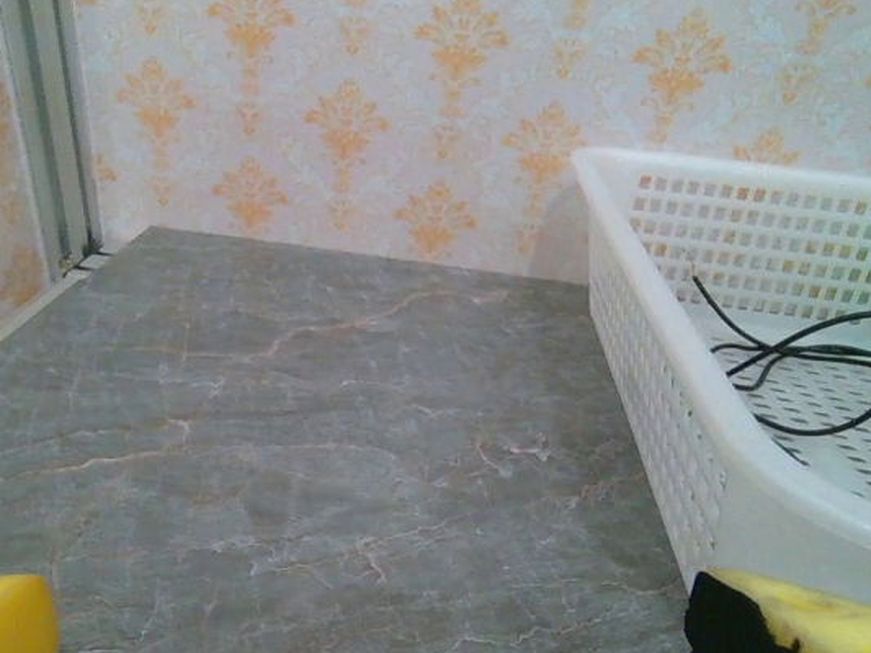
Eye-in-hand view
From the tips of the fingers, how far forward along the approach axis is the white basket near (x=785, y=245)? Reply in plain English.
Around 13.7 inches to go.
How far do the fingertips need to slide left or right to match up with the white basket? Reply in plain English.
Should be 10.8 inches right.
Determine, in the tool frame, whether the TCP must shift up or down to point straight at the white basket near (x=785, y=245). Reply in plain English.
Go down.
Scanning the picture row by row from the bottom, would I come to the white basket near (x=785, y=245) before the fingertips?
No.
